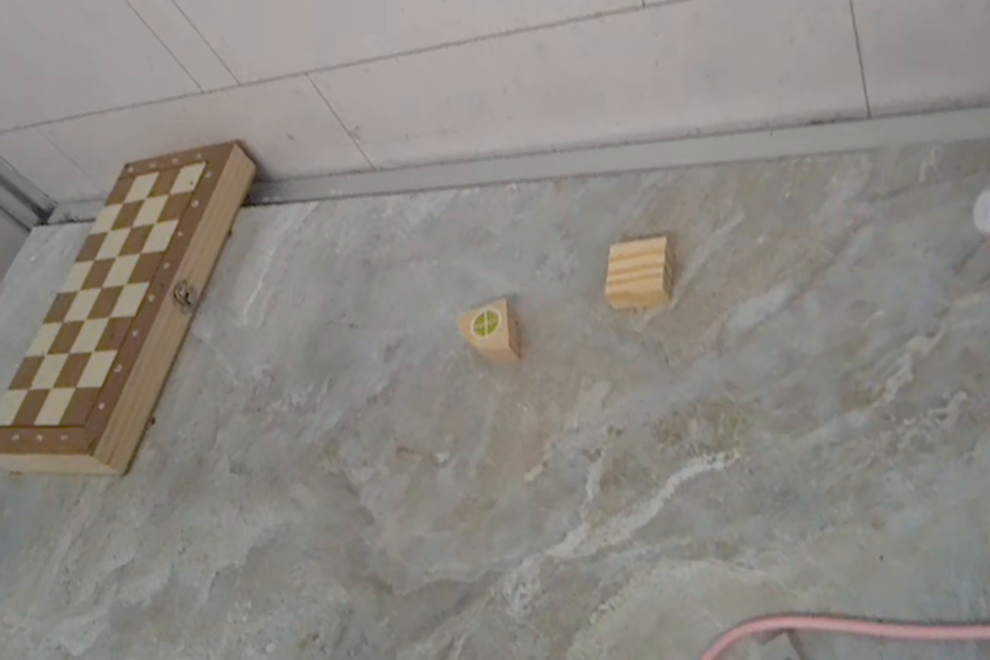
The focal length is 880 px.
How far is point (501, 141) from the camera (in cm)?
58.2
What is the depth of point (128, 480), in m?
0.557
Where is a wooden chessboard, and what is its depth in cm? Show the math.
Position in the image: (75, 409)
Edge pixels: (45, 470), (206, 148)
Apparent span = √((206 − 45)² + (470 − 148)²) = 360 px
Physical span ≈ 24.2 cm
Depth = focal length × physical span ÷ apparent span = 880 × 24.2 ÷ 360 = 59.2 cm
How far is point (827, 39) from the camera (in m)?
0.441
